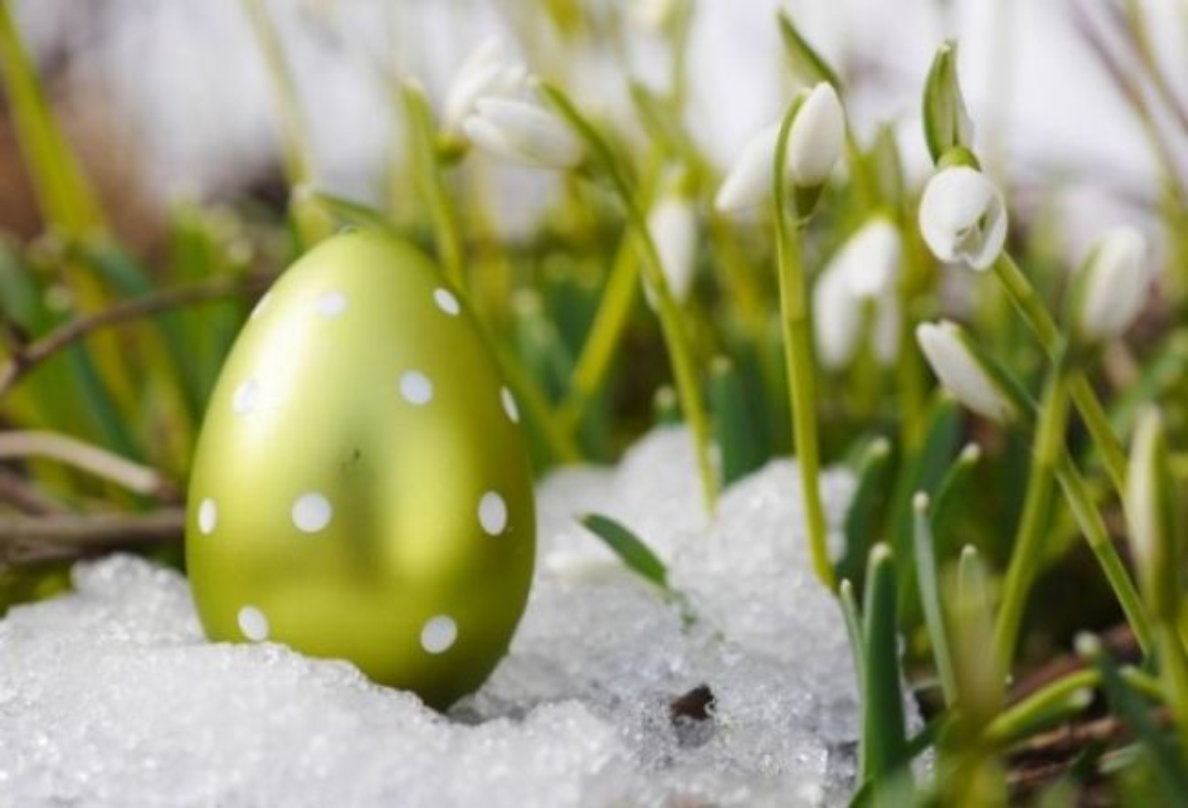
Hey, how wide's the green easter egg? Answer in a sentence.
Answer:
In reality, the green easter egg is 1.6 inches wide.
I'd like the distance from the camera to the green easter egg. Answer in a sentence.
Answer:
From the lens, the green easter egg is about 11.3 inches away.
